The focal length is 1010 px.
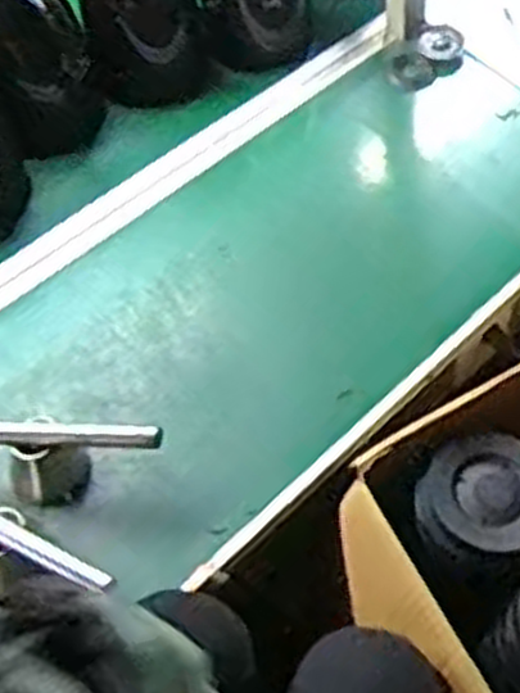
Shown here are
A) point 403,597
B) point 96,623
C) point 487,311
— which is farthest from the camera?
point 487,311

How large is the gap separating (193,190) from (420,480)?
0.400 m

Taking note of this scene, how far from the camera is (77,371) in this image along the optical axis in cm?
94.2

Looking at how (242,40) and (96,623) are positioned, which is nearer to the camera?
(96,623)

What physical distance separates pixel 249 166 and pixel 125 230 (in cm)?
15.1

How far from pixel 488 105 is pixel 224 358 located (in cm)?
43.3

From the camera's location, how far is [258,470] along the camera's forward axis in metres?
0.857

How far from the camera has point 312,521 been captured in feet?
2.751

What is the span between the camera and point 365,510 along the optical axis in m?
0.833

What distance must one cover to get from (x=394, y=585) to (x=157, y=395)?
0.263 meters

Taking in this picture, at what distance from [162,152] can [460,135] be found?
32.6cm

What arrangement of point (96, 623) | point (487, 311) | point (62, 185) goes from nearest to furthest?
point (96, 623) → point (487, 311) → point (62, 185)

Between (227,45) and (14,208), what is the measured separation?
29.6 centimetres

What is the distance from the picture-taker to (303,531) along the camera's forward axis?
83.4 centimetres

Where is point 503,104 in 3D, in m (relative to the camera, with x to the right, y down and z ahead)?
(0.274, -0.272, 1.096)

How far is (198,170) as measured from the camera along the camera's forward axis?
107.4cm

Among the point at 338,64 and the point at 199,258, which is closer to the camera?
the point at 199,258

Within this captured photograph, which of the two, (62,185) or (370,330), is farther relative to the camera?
(62,185)

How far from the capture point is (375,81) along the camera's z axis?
3.732ft

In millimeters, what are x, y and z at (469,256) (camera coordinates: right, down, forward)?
(206, -89, 979)

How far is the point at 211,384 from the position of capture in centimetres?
91.8

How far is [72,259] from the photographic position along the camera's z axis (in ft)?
3.344

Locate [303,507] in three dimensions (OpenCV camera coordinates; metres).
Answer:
(0.037, 0.130, 0.844)
